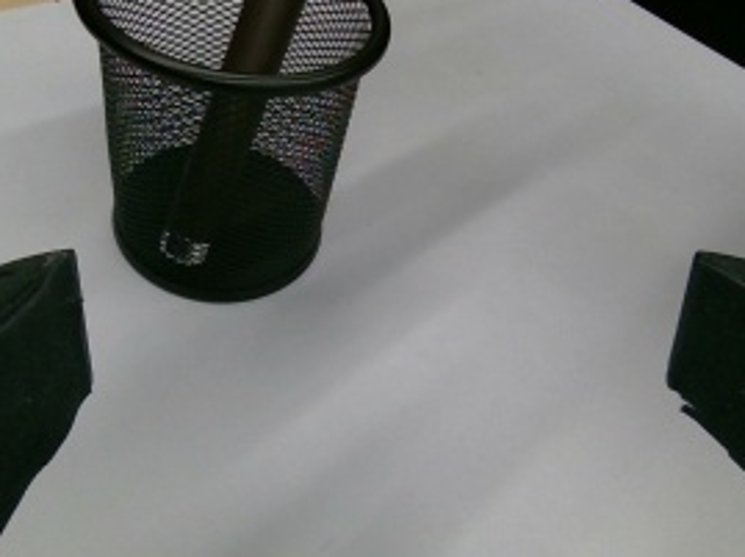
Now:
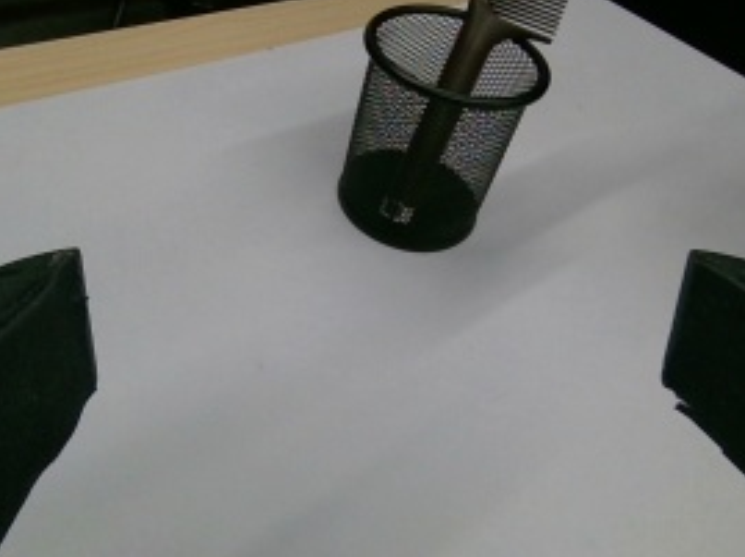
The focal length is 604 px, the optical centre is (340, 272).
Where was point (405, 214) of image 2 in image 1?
[198, 253]
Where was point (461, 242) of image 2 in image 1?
[298, 278]
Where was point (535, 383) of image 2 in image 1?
[394, 508]
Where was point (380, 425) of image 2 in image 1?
out of view
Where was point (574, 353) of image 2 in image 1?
[456, 444]
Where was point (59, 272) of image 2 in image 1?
on the gripper
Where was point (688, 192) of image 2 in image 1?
[615, 178]
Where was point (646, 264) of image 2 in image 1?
[561, 288]
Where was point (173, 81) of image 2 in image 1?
out of view
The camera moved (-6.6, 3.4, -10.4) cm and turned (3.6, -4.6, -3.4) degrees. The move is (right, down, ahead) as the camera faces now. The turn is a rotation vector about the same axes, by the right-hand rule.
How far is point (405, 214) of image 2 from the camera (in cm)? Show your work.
In image 1: (198, 253)
Lens distortion: small
Without the rotation = (198, 253) rotated by (-3.6, 4.6, 3.4) degrees = (249, 284)
Parallax in x = 249 - 405 = -156 px
Pixels from centre = 249 - 340 = -91 px
Depth = (focal length * move right - pixels from centre * move ahead) / parallax = (604 * (-6.6) - (-91) * (-10.4)) / (-156) = (-3986.4 - 946.4) / (-156) = -4932.8 / (-156) = 31.6 cm
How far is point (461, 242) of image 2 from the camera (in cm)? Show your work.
In image 1: (298, 278)
Lens distortion: small
Without the rotation = (298, 278) rotated by (-3.6, 4.6, 3.4) degrees = (345, 315)
Parallax in x = 345 - 461 = -116 px
Pixels from centre = 345 - 340 = 5 px
Depth = (focal length * move right - pixels from centre * move ahead) / parallax = (604 * (-6.6) - 5 * (-10.4)) / (-116) = (-3986.4 - (-52)) / (-116) = -3934.4 / (-116) = 33.9 cm
